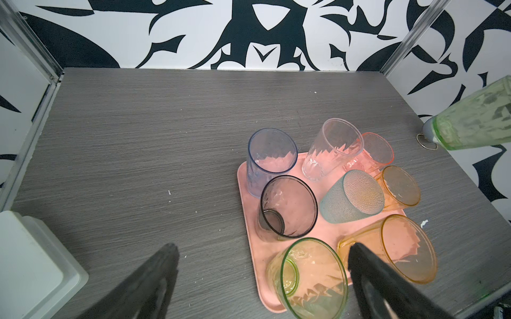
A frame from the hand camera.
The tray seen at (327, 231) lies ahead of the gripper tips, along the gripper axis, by 20.9 cm.
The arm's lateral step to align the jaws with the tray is 14.5 cm to the right.
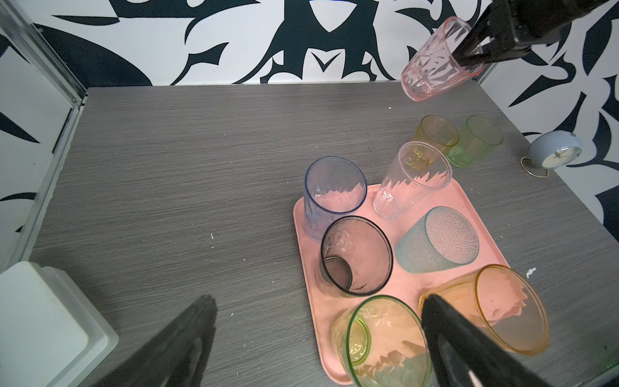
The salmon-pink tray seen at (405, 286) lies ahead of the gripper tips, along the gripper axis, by 19.4 cm.
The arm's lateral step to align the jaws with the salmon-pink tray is 15.3 cm to the right.
